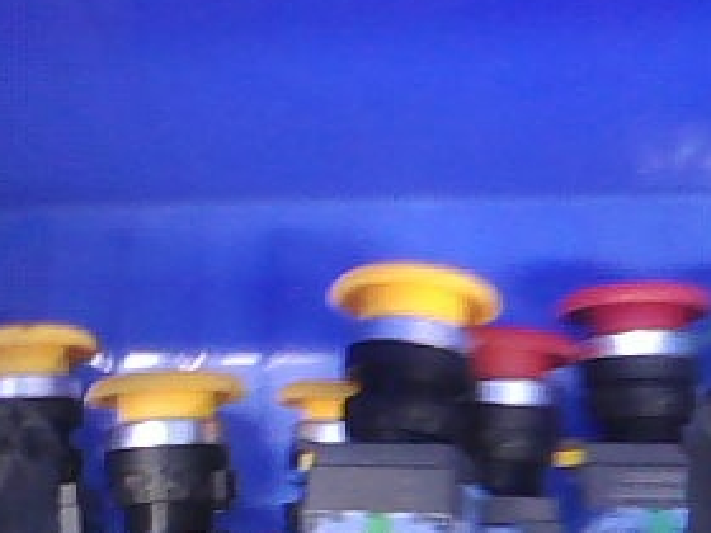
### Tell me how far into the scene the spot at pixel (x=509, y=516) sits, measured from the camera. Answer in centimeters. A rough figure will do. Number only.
28

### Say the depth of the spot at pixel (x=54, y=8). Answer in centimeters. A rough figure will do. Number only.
26

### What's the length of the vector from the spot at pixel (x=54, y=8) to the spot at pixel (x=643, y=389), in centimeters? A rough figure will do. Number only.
16

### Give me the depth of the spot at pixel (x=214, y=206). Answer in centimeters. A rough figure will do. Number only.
35

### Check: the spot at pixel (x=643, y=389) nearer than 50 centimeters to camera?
yes

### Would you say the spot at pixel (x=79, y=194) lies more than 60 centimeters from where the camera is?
no

